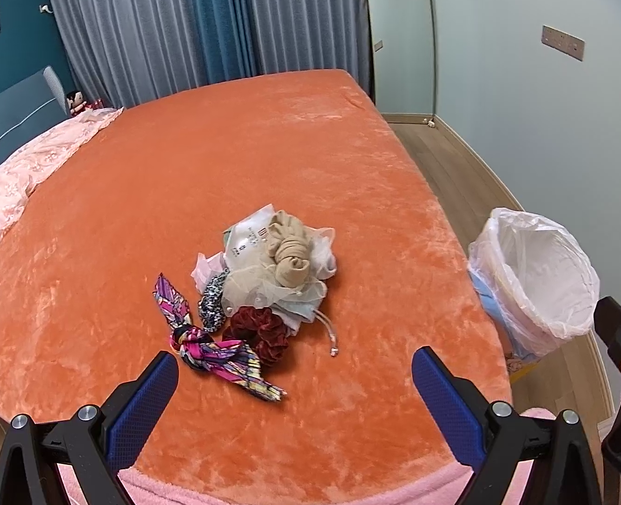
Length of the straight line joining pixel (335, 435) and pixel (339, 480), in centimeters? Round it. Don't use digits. five centimetres
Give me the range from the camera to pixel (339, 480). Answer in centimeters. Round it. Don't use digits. twenty-two centimetres
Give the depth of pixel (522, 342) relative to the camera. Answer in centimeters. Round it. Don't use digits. thirty-one centimetres
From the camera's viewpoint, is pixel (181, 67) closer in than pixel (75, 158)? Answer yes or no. no
